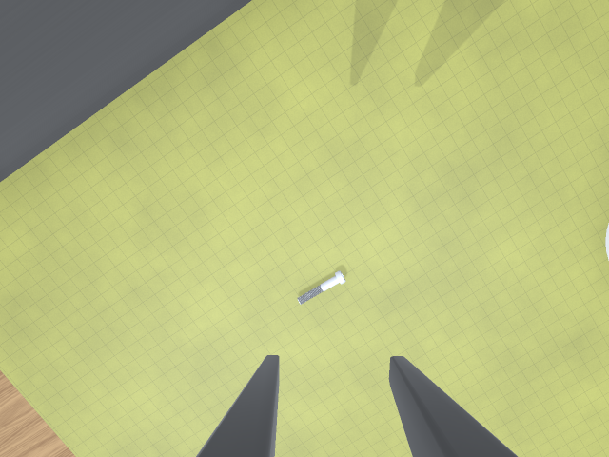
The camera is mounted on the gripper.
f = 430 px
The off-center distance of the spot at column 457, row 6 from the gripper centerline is 3.7 inches right.
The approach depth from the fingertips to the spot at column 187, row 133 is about 7.0 inches.
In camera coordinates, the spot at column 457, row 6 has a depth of 11.2 inches.
